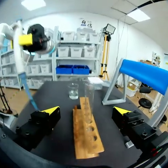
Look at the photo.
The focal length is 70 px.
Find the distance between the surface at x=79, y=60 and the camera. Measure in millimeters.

2263 millimetres

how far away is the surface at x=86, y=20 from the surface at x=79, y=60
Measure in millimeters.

1455 millimetres

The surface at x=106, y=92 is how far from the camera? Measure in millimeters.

552 millimetres

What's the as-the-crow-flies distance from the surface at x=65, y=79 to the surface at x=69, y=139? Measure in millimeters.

2029 millimetres

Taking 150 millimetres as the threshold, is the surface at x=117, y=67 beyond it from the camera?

yes

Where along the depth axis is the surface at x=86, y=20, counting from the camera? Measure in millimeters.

1742 millimetres

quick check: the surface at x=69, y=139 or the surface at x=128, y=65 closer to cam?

the surface at x=69, y=139

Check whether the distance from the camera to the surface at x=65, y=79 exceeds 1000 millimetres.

yes

